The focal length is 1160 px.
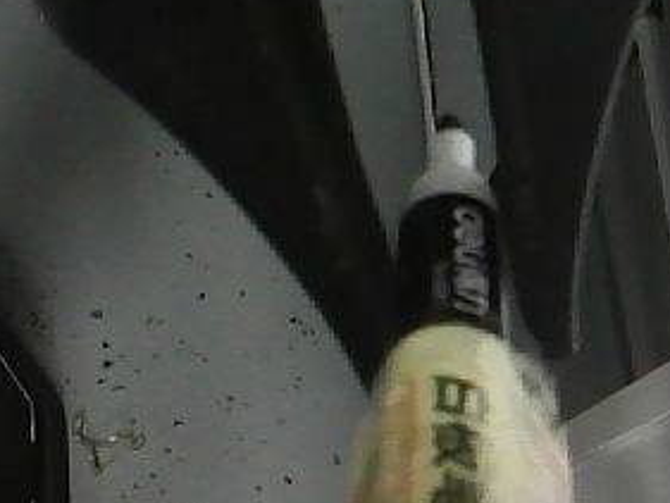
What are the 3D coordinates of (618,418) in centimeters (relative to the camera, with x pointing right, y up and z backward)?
(12.2, -7.2, -49.2)

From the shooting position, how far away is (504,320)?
5.47 inches

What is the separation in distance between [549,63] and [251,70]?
0.032 meters

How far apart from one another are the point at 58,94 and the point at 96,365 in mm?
289

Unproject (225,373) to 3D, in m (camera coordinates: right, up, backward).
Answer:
(-0.103, -0.116, -1.120)

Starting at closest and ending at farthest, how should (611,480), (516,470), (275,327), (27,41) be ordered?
(516,470), (611,480), (275,327), (27,41)

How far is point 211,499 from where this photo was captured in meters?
1.076

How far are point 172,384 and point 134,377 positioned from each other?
35 millimetres

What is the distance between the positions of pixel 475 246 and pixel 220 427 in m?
0.974

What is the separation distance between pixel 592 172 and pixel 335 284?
3.4cm

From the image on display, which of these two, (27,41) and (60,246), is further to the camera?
(27,41)

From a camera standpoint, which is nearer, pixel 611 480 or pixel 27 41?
pixel 611 480

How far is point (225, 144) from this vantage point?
13.3 centimetres

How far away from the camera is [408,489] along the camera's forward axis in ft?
0.377

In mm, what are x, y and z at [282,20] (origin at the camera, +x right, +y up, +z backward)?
(-5, 24, -124)

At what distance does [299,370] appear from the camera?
113.4cm

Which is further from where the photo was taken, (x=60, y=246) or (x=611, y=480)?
(x=60, y=246)

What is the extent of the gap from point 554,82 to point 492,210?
31mm

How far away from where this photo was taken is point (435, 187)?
0.159m

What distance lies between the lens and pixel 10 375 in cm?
96.7

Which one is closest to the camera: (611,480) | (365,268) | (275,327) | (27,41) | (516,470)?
(516,470)

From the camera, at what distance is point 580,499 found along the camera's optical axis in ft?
1.820

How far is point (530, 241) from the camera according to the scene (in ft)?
0.472
